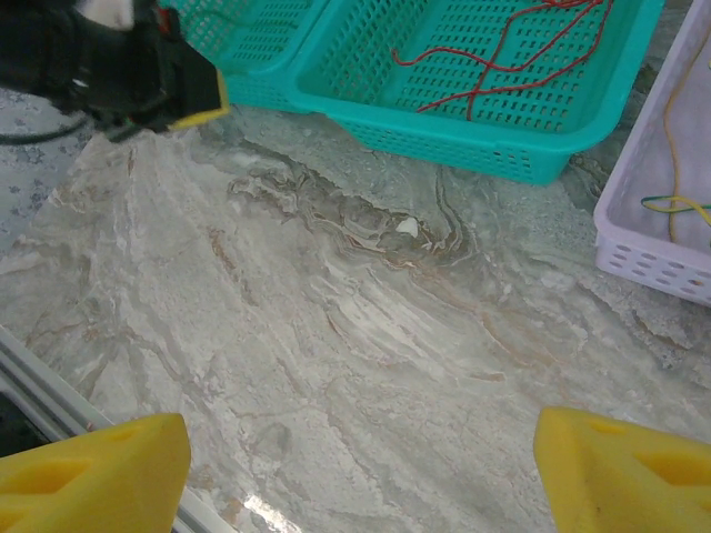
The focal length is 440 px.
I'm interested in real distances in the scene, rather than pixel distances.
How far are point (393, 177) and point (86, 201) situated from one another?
1.404 feet

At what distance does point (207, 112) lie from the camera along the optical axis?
0.341 meters

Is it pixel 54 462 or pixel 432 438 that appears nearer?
pixel 54 462

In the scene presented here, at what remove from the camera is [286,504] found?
33.7 centimetres

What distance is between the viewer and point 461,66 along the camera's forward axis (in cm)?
44.4

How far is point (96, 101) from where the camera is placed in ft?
0.944

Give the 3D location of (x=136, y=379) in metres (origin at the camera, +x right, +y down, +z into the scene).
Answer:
(-0.222, 0.113, 0.434)

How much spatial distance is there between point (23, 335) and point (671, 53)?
68.9 centimetres

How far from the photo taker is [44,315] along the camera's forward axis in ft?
1.691

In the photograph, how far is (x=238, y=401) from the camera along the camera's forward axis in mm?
386

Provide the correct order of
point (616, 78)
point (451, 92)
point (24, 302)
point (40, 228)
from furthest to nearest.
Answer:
point (40, 228)
point (24, 302)
point (451, 92)
point (616, 78)

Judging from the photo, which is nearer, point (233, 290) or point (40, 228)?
point (233, 290)

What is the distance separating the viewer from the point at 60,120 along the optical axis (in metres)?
0.647

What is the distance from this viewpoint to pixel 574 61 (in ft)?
1.300

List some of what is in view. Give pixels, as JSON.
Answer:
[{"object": "thin yellow cable", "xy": [669, 133]}]

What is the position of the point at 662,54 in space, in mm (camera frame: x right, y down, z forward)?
(270, -188, 380)

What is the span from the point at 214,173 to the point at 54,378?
28.7cm

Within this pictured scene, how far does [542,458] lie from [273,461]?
307 millimetres
